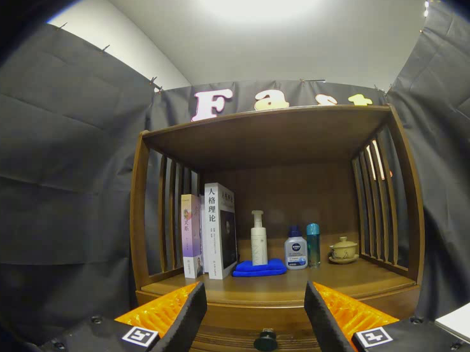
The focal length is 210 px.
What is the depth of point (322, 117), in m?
0.377
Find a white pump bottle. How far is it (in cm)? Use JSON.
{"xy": [257, 231], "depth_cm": 56.7}
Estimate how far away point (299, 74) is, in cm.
270.0
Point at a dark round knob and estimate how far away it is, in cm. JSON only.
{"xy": [265, 344], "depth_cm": 25.3}
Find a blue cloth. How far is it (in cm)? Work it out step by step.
Position in the image: (274, 268)
Endpoints: (234, 270), (284, 266)
Span in the image = √((284 − 234)² + (270 − 266)²) = 50 px
Physical span ≈ 12.4 cm
Depth = focal length × physical span / span in the image = 210 × 12.4 / 50 = 52.1 cm
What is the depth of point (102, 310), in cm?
57.6
